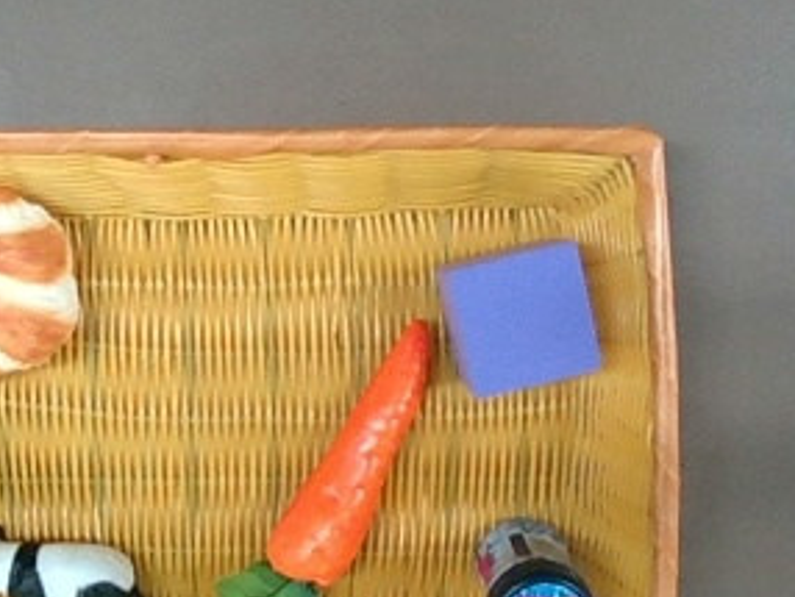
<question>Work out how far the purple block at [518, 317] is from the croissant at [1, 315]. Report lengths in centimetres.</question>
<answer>Around 23.8 centimetres.</answer>
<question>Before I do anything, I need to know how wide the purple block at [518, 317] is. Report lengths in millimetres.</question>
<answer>Around 64 millimetres.</answer>
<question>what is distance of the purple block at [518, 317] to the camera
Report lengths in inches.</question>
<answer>Around 19.2 inches.</answer>
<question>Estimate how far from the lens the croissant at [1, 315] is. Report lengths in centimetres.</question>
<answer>Around 49.9 centimetres.</answer>
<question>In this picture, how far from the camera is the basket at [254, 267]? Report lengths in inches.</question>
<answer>Around 21.6 inches.</answer>
